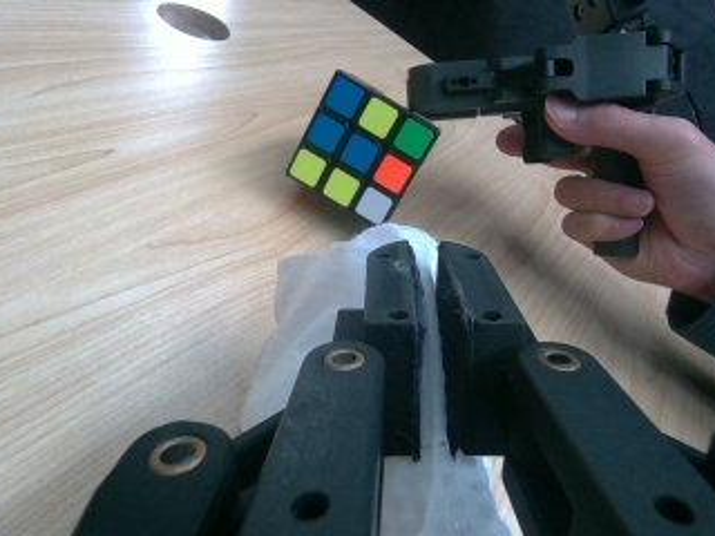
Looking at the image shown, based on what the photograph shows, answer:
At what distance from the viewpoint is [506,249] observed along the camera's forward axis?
0.317 m

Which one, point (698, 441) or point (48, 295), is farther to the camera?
point (698, 441)

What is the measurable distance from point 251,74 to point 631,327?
30.8 centimetres

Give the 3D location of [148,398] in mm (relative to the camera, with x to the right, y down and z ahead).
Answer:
(-68, 43, 160)

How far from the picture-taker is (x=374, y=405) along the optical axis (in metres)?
0.063

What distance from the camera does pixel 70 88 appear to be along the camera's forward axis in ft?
0.817

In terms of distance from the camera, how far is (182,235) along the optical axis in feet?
0.697

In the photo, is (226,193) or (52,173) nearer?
(52,173)

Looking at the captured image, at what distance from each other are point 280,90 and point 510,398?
307 mm

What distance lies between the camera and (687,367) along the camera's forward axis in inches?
12.22

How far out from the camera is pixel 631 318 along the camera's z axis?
0.323 metres

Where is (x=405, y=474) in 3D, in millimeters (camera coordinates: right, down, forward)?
(9, 37, 85)

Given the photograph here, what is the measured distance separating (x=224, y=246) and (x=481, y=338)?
0.535 ft

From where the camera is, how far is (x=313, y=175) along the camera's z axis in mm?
247

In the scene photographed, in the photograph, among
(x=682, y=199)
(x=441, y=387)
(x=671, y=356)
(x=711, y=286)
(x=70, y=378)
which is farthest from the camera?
(x=671, y=356)

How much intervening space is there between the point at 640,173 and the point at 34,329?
10.92 inches

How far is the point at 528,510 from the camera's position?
70 mm

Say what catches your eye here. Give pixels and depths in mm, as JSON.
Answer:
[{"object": "wipe", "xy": [311, 291], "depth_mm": 132}]
